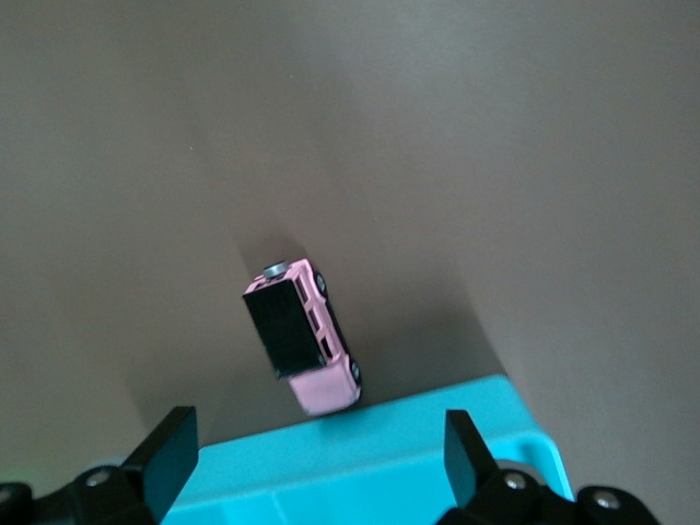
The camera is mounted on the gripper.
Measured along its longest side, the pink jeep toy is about 5 inches.
